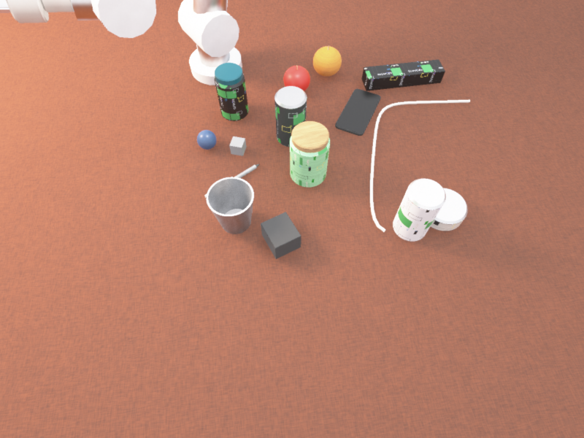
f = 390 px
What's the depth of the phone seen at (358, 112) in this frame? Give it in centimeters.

92.5

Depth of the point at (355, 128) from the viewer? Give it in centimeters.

89.8

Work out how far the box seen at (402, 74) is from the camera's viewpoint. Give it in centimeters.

95.1

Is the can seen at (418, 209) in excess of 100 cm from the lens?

nope

